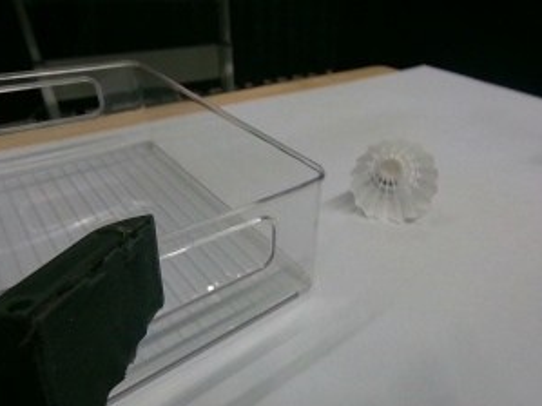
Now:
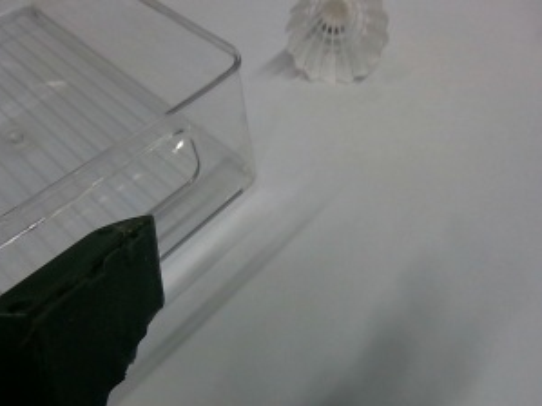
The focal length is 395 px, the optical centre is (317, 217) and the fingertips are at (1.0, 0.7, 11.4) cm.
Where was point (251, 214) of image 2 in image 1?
[302, 317]
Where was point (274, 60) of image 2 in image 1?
[337, 198]
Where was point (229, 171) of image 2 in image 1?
[288, 277]
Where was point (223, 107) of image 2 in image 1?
[301, 210]
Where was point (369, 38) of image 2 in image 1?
[419, 189]
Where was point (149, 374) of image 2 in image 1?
out of view
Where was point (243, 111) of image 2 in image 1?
[316, 218]
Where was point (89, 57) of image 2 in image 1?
[182, 179]
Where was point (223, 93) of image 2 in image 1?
[304, 198]
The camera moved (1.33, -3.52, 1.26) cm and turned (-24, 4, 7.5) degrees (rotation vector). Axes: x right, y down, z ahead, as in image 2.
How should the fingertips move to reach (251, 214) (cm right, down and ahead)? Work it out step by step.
Match in image 1: (302, 317)
Lens distortion: small
Corrected for the turn = (302, 317) rotated by (24, -4, -7.5) degrees = (277, 152)
Parallax in y = 152 - 214 = -62 px
Pixels from centre = 152 - 217 = -65 px
Depth = (focal length * move down - pixels from centre * move ahead) / parallax = (395 * (-3.52) - (-65) * 1.26) / (-62) = (-1390.4 - (-81.9)) / (-62) = -1308.5 / (-62) = 21.1 cm
Right of the camera = (x - centre x) * depth / focal length = (251 - 317) * 21.1 / 395 = -3.5 cm
Down from the camera = (y - centre y) * depth / focal length = (214 - 217) * 21.1 / 395 = -0.2 cm
Offset = (right, down, depth) - fingertips = (-3.5, -0.2, 21.1) - (1.0, 0.7, 11.4) = (-4.5, -0.9, 9.7) cm
Would the fingertips close on that exact spot? no
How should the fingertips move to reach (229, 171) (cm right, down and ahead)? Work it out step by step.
Match in image 1: (288, 277)
Lens distortion: small
Corrected for the turn = (288, 277) rotated by (24, -4, -7.5) degrees = (256, 114)
Parallax in y = 114 - 171 = -57 px
Pixels from centre = 114 - 217 = -103 px
Depth = (focal length * move down - pixels from centre * move ahead) / parallax = (395 * (-3.52) - (-103) * 1.26) / (-57) = (-1390.4 - (-129.78)) / (-57) = -1260.62 / (-57) = 22.1 cm
Right of the camera = (x - centre x) * depth / focal length = (229 - 317) * 22.1 / 395 = -4.9 cm
Down from the camera = (y - centre y) * depth / focal length = (171 - 217) * 22.1 / 395 = -2.6 cm
Offset = (right, down, depth) - fingertips = (-4.9, -2.6, 22.1) - (1.0, 0.7, 11.4) = (-5.9, -3.3, 10.7) cm
Would the fingertips close on that exact spot? no
